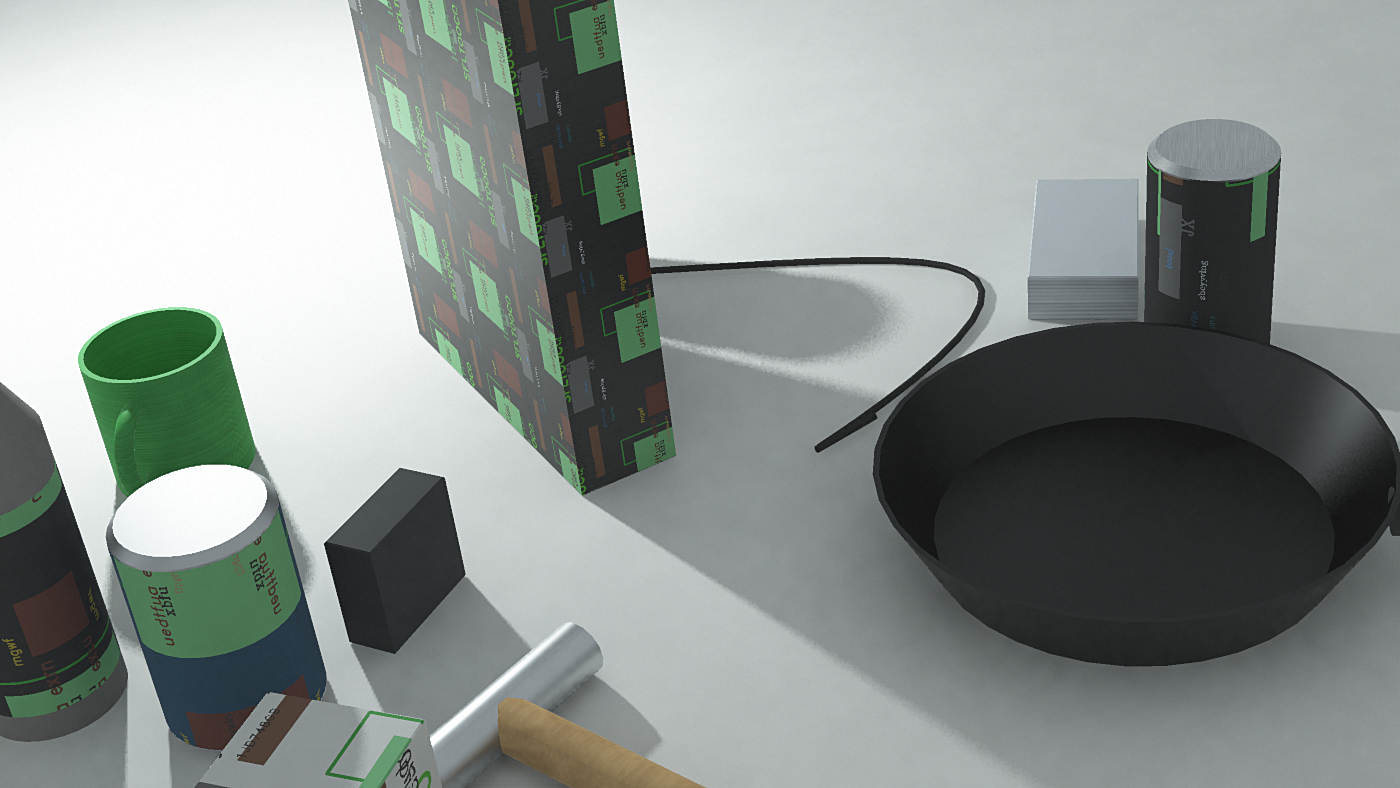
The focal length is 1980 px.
viewer distance to the pan at 1137,488 = 96.7 centimeters
camera range to the box at 395,560 = 91.3 centimeters
depth to the can at 1212,227 = 99.6 centimeters
real distance the pan at 1137,488 to the box at 395,560 = 35.9 centimeters
depth at the spot at 140,380 = 101.0 centimeters
distance the spot at 619,761 to the can at 1212,227 = 41.6 centimeters
